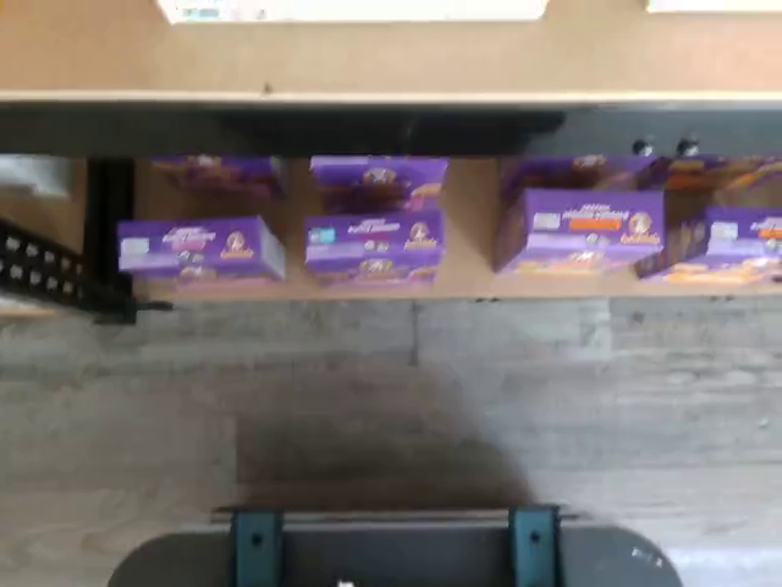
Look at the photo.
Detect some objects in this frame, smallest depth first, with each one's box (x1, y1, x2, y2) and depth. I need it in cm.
1. purple snack box: [119, 216, 285, 280], 71.7 cm
2. purple snack box: [305, 210, 445, 285], 71.9 cm
3. purple snack box: [496, 188, 665, 275], 72.1 cm
4. purple snack box: [637, 207, 782, 285], 73.0 cm
5. purple snack box: [310, 157, 448, 214], 79.2 cm
6. purple snack box: [500, 155, 655, 203], 81.1 cm
7. purple snack box: [153, 155, 285, 199], 82.8 cm

